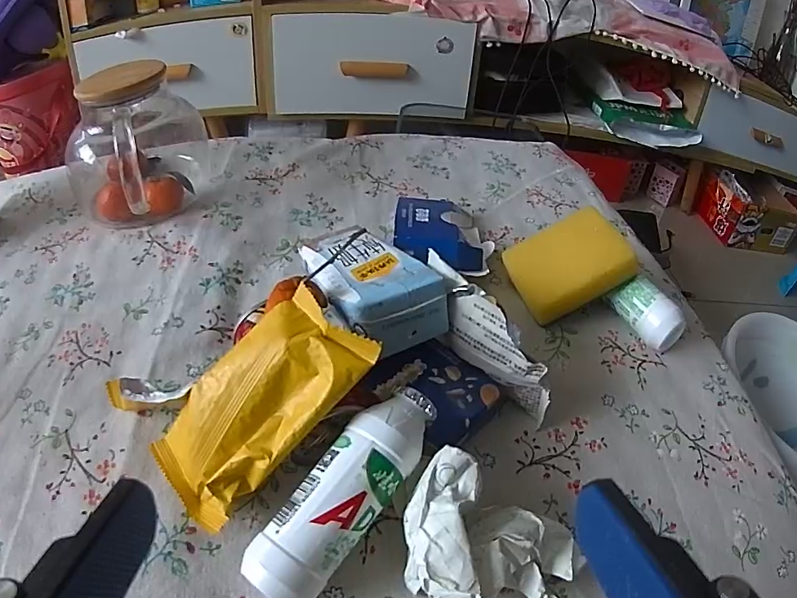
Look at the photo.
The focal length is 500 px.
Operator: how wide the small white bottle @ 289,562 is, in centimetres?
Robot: 4 cm
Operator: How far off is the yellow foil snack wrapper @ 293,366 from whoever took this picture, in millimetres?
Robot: 224 mm
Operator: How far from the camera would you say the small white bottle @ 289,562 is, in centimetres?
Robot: 19 cm
